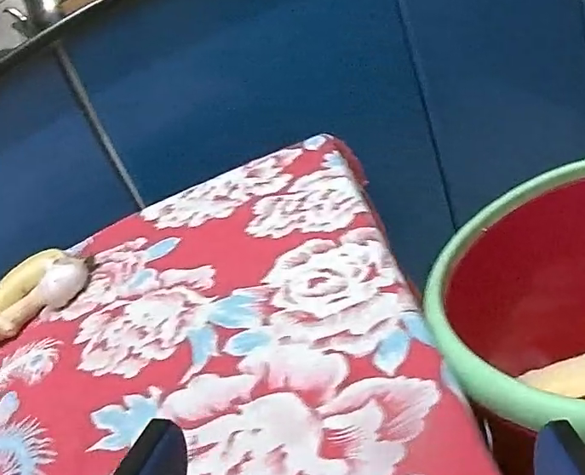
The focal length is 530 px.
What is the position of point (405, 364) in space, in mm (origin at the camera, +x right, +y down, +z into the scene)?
(57, 65, 258)

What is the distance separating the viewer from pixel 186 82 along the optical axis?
0.693 m

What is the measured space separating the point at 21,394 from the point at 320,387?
0.892 ft

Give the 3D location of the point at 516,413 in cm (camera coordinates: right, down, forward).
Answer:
(10.6, 8.4, 22.4)

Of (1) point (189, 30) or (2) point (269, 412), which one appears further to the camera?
(1) point (189, 30)

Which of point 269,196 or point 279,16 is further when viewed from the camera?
point 279,16

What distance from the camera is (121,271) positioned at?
483 millimetres

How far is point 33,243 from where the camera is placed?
0.715 m

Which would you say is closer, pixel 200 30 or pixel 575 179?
pixel 575 179

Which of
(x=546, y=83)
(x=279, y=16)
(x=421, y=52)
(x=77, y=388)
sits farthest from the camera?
(x=546, y=83)

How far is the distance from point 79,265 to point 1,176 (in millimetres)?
301

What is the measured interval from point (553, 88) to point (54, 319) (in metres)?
0.890

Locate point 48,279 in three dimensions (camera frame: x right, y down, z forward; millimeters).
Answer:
(-235, 35, 462)

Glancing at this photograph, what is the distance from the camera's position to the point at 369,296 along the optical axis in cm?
31.4

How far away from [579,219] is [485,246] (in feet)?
0.291

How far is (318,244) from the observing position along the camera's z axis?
387 mm

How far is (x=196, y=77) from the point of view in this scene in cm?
69.5

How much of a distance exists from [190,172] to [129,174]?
3.48 inches

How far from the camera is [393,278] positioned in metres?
0.319

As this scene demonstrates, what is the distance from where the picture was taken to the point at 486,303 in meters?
0.387

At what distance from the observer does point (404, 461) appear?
8.34 inches

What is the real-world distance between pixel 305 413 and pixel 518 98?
2.602 ft

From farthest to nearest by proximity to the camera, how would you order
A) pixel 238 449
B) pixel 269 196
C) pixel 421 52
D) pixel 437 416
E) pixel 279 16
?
pixel 421 52 > pixel 279 16 > pixel 269 196 > pixel 238 449 > pixel 437 416
